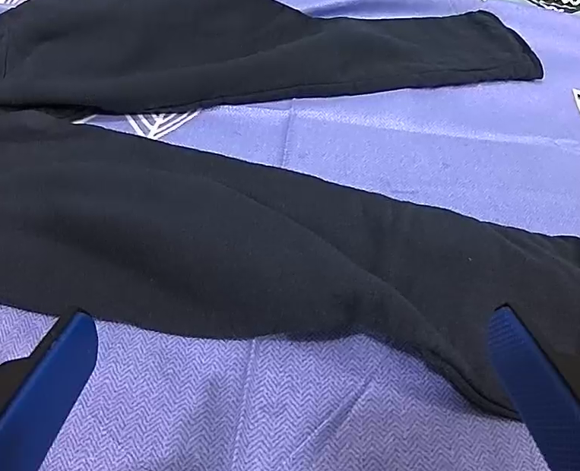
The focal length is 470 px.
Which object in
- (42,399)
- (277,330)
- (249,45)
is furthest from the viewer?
(249,45)

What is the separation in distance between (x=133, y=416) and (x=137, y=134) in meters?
0.210

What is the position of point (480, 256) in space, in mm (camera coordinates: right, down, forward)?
(97, 12, 226)

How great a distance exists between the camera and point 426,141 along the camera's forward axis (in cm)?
32.1

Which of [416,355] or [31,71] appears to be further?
[31,71]

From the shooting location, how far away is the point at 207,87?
32.6 centimetres

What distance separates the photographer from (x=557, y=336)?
19.6 cm

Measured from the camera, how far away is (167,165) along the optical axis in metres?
0.272

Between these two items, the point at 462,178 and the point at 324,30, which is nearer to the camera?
the point at 462,178

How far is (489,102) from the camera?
359 mm

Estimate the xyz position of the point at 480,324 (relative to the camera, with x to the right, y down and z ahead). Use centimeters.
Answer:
(8.7, 4.3, 20.1)

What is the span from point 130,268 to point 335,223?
0.362 ft

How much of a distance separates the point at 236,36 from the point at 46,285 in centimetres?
24.1

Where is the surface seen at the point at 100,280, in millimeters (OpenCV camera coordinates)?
(-92, 24, 215)

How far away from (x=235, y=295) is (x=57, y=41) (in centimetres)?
27.3

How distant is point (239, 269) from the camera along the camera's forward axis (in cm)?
20.0

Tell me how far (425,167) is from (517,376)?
224mm

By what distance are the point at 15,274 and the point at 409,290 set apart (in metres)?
0.197

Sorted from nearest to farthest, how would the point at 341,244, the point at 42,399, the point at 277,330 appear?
the point at 42,399, the point at 277,330, the point at 341,244

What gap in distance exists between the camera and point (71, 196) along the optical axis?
248mm

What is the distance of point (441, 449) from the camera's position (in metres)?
0.166

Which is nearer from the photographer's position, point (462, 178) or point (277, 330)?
point (277, 330)

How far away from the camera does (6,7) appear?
44.0 centimetres
